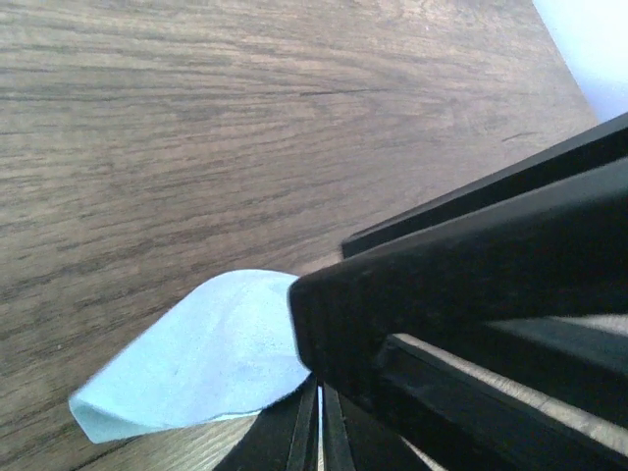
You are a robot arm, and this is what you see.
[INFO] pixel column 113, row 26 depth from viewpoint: 7 inches
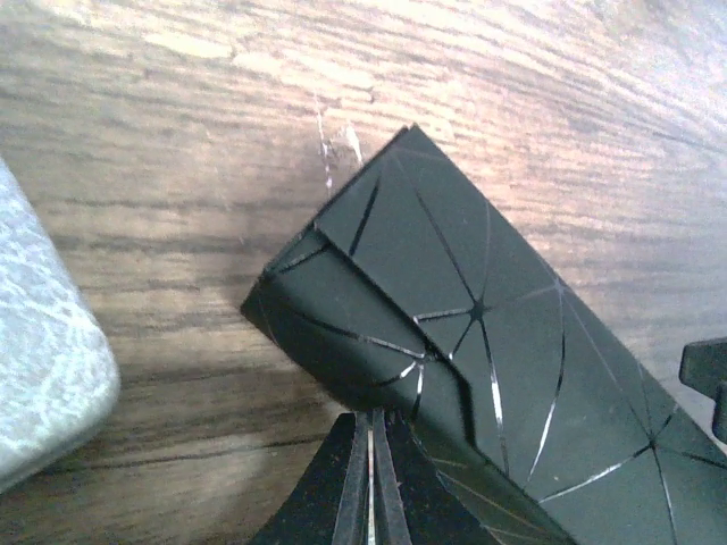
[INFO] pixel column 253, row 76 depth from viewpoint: 5 inches
